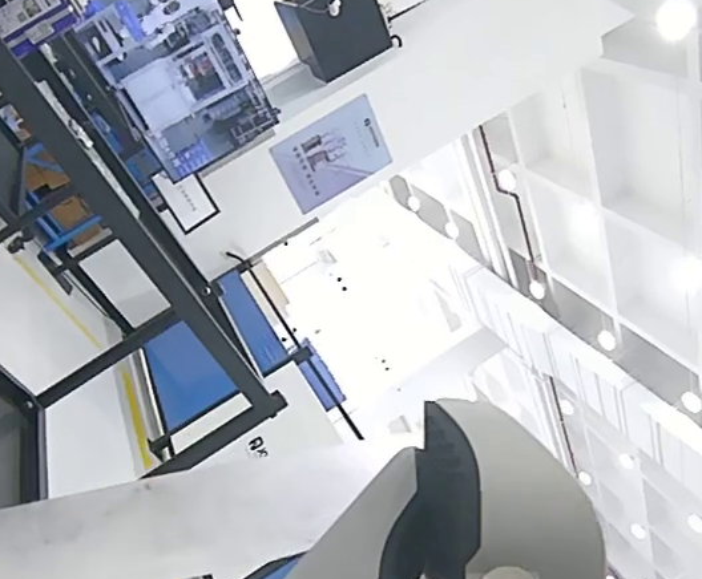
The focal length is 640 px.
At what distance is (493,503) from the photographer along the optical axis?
0.302 ft

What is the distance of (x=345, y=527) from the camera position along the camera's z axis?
0.324 feet

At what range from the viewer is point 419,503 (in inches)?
4.12

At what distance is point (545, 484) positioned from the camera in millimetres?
95

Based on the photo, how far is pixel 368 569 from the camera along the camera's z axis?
0.089 m

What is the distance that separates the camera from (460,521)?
0.095 meters

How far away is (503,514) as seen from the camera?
9.1cm
